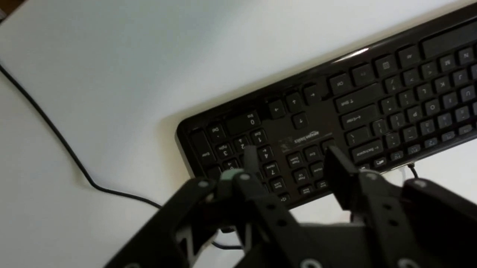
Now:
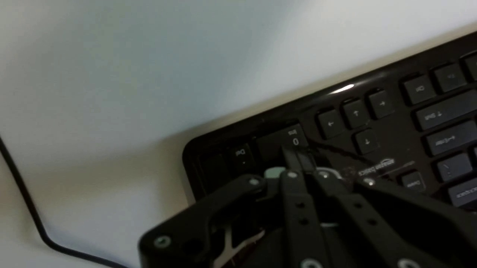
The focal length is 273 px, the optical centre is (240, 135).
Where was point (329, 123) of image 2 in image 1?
[275, 109]
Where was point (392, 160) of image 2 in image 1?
[317, 132]
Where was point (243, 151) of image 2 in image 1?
[217, 129]
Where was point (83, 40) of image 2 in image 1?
[98, 49]
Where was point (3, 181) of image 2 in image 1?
[58, 149]
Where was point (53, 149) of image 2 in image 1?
[88, 127]
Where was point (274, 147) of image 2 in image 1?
[237, 126]
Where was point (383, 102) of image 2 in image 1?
[313, 94]
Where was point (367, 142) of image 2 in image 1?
[301, 121]
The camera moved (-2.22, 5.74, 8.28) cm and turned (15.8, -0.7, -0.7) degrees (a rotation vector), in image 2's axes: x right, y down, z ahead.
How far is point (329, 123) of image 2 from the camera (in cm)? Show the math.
Match in image 1: (275, 109)
Lens distortion: small
With the camera's turn undone = (275, 109) rotated by (-15.8, 0.7, 0.7) degrees = (279, 185)
Shift in y = 185 − 123 = 62 px
Pixels from centre = 185 − 135 = 50 px
Depth = (focal length × move down − pixels from centre × move ahead) / shift = (273 × 5.74 − 50 × 8.28) / 62 = (1567.02 − 414) / 62 = 1153.02 / 62 = 18.6 cm
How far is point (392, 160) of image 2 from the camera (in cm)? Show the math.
Match in image 1: (317, 132)
Lens distortion: small
With the camera's turn undone = (317, 132) rotated by (-15.8, 0.7, 0.7) degrees = (323, 210)
Shift in x = 323 − 392 = -69 px
Pixels from centre = 323 − 240 = 83 px
Depth = (focal length × move right − pixels from centre × move ahead) / shift = (273 × (-2.22) − 83 × 8.28) / (-69) = (-606.06 − 687.24) / (-69) = -1293.3 / (-69) = 18.7 cm
